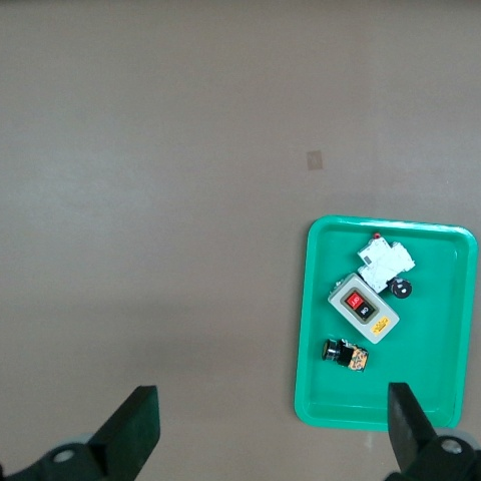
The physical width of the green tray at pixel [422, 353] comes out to 26.5 cm.
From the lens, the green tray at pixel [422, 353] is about 62.7 cm away.
